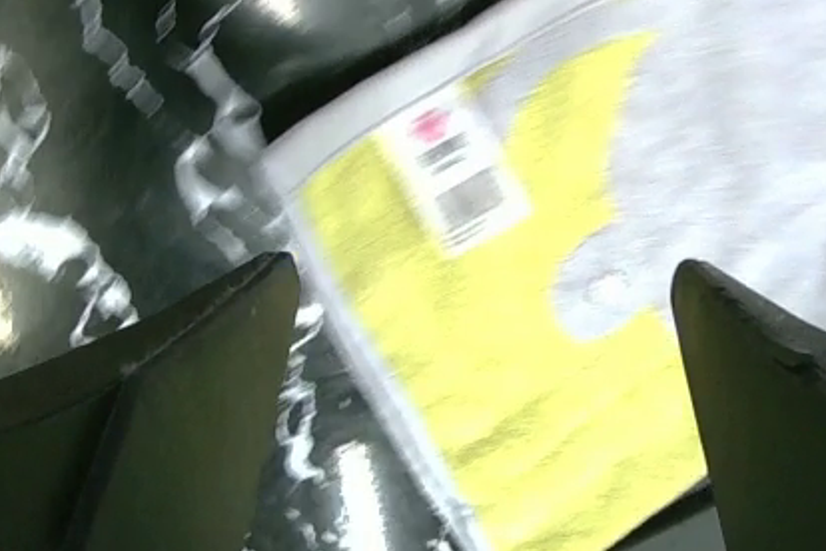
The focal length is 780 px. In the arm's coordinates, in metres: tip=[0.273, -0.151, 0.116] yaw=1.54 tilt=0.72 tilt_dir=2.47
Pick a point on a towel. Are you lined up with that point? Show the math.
Towel: at (675, 100)
Where the gripper would land, going straight down: (338, 157)
Gap right in the picture ≈ 0.129 m
Gap up in the picture ≈ 0.005 m
Picture right, in the arm's axes = (cos(yaw), sin(yaw)) = (cos(1.54), sin(1.54)) = (0.031, 1.000)
Picture up, in the arm's axes = (-sin(yaw), cos(yaw)) = (-1.000, 0.031)
Move = gap right × picture right + gap up × picture up = 0.129 × (0.031, 1.000) + 0.005 × (-1.000, 0.031) = (-0.001, 0.129) m
Target = tip + move = (0.273, -0.151) + (-0.001, 0.129) = (0.272, -0.022) m
Distance to move = √((-0.001)² + 0.129²) = 0.129 m
Lined up (within 0.02 m)? 0.129 ≥ 0.02, so no
